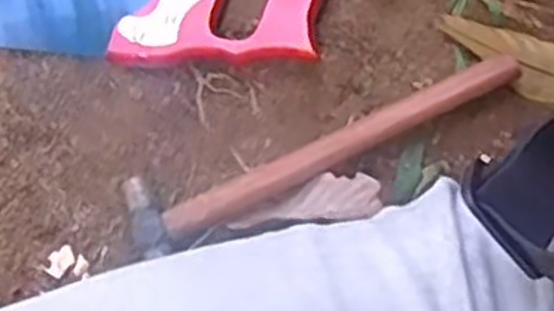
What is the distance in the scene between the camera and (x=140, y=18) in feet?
1.853

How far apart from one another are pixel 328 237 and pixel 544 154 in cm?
10.7

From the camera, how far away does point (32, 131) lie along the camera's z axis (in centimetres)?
58.4

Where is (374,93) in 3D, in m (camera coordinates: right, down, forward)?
(0.060, -0.039, 0.572)

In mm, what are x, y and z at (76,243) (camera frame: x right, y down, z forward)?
(-124, 55, 555)

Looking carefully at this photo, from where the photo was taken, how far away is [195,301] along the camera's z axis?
41.4 cm

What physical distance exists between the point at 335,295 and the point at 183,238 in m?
0.154

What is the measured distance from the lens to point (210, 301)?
0.412 m

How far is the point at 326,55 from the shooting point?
55.9cm

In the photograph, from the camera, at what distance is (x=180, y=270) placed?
42.9 centimetres

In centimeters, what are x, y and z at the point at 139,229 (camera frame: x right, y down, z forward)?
(-8.3, 4.5, 54.3)

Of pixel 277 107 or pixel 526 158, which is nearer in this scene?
pixel 526 158

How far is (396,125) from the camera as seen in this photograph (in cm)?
54.6

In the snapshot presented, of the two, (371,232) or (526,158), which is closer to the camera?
(526,158)

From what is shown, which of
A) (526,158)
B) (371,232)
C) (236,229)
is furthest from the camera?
(236,229)

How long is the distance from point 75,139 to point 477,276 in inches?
11.19

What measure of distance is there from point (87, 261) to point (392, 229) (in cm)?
20.7

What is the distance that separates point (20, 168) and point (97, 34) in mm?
102

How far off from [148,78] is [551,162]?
278 mm

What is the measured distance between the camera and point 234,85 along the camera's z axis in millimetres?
566

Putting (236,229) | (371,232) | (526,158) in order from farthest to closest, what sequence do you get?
(236,229)
(371,232)
(526,158)

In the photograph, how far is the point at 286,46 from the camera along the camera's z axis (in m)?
0.537

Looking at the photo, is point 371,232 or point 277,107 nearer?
point 371,232
